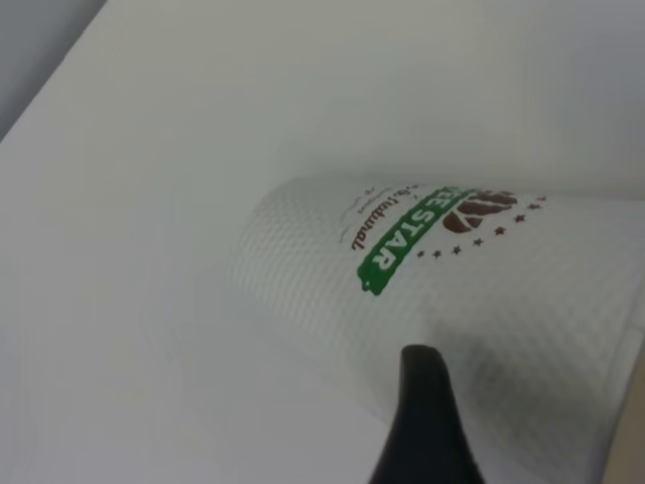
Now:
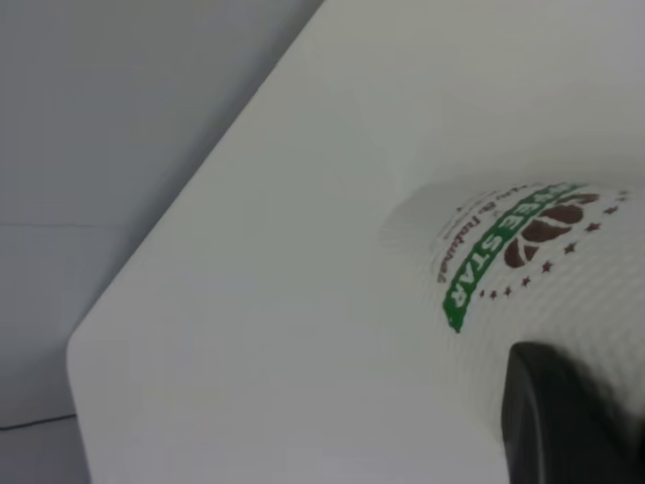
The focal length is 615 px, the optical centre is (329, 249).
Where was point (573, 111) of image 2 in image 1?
[340, 118]
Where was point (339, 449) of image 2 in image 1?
[150, 439]
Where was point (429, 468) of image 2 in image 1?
[233, 445]
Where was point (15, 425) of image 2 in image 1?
out of view
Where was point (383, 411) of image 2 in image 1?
[190, 398]
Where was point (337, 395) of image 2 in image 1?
[146, 388]
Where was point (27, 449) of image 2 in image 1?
out of view
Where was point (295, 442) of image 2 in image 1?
[107, 438]
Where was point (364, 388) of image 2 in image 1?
[172, 378]
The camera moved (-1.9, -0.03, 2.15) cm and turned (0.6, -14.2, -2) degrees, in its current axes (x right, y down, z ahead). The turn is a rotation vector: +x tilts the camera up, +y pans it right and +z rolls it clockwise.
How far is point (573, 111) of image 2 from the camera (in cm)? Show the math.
In image 1: (340, 118)
Lens distortion: small
With the camera's turn undone = (340, 118) rotated by (-0.6, 14.2, 2) degrees = (501, 123)
Parallax in x = 501 - 573 = -72 px
Pixels from centre = 501 - 329 = 172 px
Depth = (focal length * move right - pixels from centre * move ahead) / parallax = (615 * (-1.9) - 172 * 2.15) / (-72) = (-1168.5 - 369.8) / (-72) = -1538.3 / (-72) = 21.4 cm
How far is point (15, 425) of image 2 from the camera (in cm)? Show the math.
In image 1: out of view, so can't triangulate
Depth by eye: about 71.7 cm
